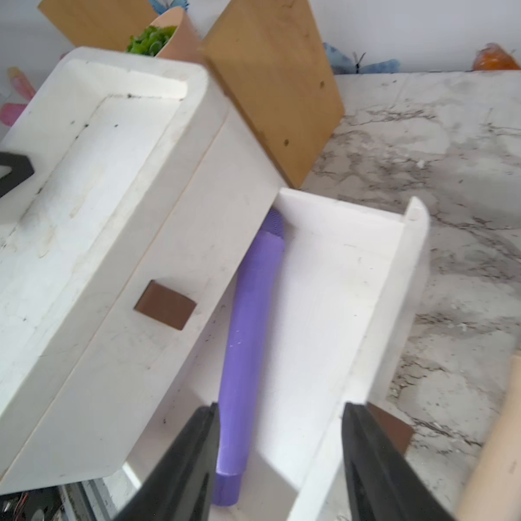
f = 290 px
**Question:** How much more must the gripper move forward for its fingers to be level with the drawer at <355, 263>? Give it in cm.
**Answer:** The drawer at <355, 263> is 17.7 centimetres ahead.

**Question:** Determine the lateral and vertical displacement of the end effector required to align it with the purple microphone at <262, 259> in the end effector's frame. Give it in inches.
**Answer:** Move 0.4 inches to the left and 1.3 inches down.

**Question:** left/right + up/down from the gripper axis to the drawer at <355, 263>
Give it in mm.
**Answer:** To center the drawer at <355, 263> on the tool axis, the gripper moves 75 millimetres to the right and 36 millimetres down.

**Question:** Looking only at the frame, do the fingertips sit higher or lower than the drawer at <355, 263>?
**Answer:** The fingertips are lower in the frame.

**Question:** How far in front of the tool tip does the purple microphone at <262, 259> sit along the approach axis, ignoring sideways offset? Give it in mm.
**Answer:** Roughly 176 millimetres.

